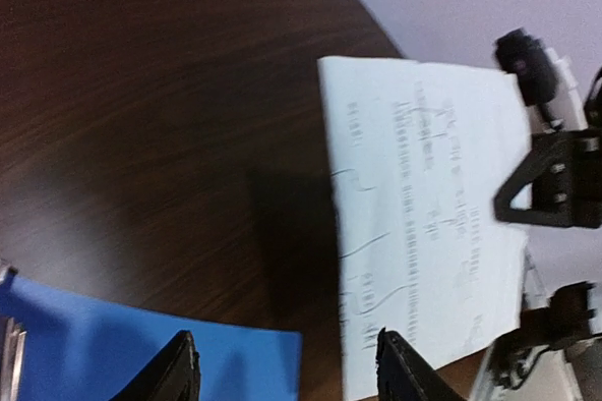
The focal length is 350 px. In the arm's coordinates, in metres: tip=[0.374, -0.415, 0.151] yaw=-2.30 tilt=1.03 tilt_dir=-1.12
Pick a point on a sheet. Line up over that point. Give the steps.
Sheet: pixel (428, 136)
Going straight down, the gripper lands at: (173, 338)
Error right in the picture ≈ 0.085 m
Error up in the picture ≈ 0.103 m
Picture right, in the arm's axes = (cos(yaw), sin(yaw)) = (cos(-2.30), sin(-2.30)) = (-0.666, -0.746)
Picture up, in the arm's axes = (-sin(yaw), cos(yaw)) = (0.746, -0.666)
Move = error right * picture right + error up * picture up = 0.085 * (-0.666, -0.746) + 0.103 * (0.746, -0.666) = (0.020, -0.132) m
New position = tip + move = (0.374, -0.415) + (0.020, -0.132) = (0.394, -0.547) m
Distance to move = sqrt(0.020^2 + (-0.132)^2) = 0.134 m
Lined up before moving (within 0.02 m)? 0.134 >= 0.02, so no
